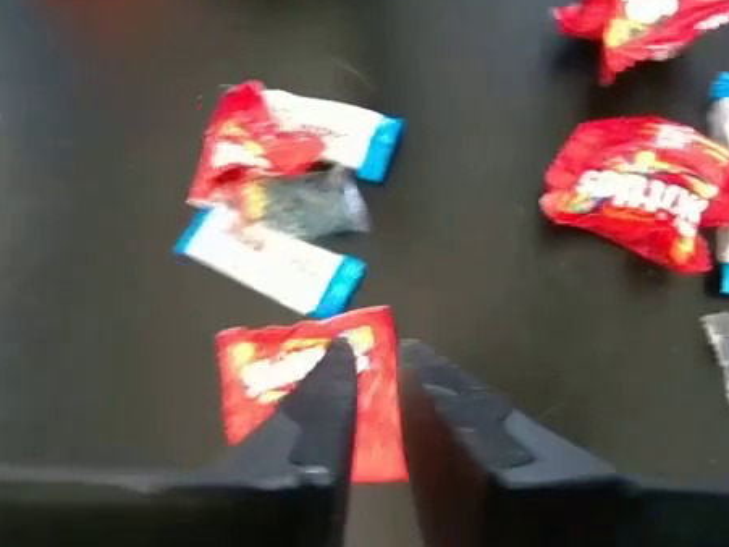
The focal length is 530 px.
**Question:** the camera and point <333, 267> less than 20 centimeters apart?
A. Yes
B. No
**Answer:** B

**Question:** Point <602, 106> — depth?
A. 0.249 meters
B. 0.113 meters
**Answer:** A

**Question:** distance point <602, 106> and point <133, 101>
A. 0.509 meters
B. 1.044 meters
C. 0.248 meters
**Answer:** C

